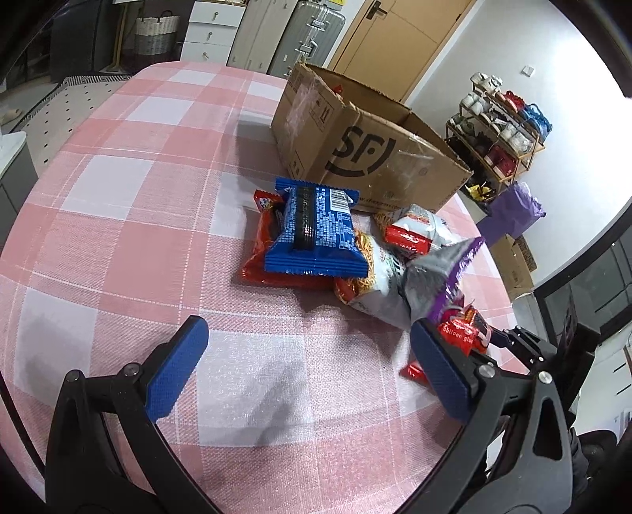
Say the depth of the point at <313, 337>. Report lengths in centimetres.

Roughly 19.6 centimeters

What's the z-distance of the point at <350, 336> from the camera? Report lengths in centimetres.

Roughly 21.0 centimeters

Note to self: check how much farther the point at <315, 127> is from the camera than the point at <157, 273>. Report lengths in centimetres.

Roughly 5.5 centimeters

Estimate the true distance between the point at <315, 127> and the point at <428, 417>. Report lengths in centimetres.

Roughly 32.6 centimeters

